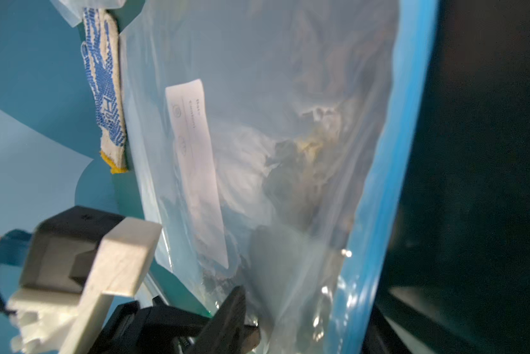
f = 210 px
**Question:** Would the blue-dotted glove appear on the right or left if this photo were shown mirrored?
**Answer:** right

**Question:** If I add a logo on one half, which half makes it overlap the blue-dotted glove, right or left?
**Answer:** left

